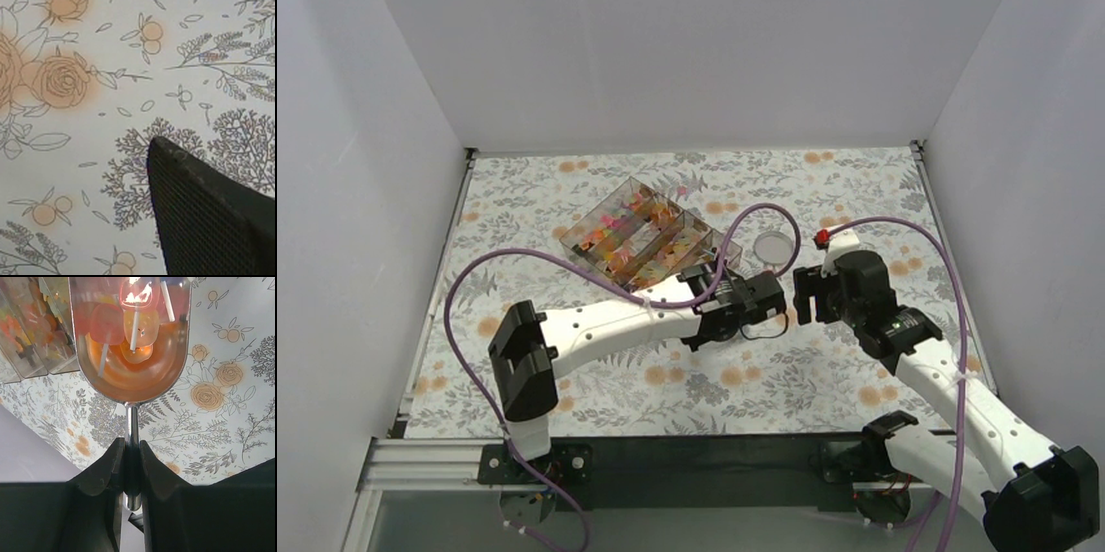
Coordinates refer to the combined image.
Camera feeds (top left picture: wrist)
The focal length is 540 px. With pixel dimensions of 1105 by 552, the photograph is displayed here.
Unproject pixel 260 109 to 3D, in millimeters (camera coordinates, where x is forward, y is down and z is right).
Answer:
(286, -15, 60)

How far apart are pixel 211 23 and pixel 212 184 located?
18.1 cm

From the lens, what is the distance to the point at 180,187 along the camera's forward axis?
0.13 meters

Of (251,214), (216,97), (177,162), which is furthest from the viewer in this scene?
(216,97)

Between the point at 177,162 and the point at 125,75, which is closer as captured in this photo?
the point at 177,162

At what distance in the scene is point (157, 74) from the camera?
275mm

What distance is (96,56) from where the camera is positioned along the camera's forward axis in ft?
0.88

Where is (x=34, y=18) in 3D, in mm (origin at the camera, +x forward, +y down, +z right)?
(262, -60, -51)

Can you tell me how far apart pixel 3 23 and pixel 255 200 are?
0.19 m

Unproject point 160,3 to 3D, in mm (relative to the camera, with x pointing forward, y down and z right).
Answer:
(273, -68, 11)

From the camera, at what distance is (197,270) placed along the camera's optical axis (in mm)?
115

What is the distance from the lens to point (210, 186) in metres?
0.11

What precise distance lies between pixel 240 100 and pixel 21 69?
111mm

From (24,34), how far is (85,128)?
2.21 inches

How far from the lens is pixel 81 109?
0.883 ft

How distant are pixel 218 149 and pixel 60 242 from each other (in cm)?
9.2

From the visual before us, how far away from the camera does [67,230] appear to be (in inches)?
10.70

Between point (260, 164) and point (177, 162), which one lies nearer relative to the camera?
point (177, 162)

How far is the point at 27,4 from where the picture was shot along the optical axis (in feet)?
0.85

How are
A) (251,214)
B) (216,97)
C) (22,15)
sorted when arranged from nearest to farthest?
1. (251,214)
2. (22,15)
3. (216,97)

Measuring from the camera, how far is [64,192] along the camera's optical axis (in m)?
0.27

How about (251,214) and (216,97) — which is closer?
(251,214)

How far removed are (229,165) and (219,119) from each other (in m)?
0.02
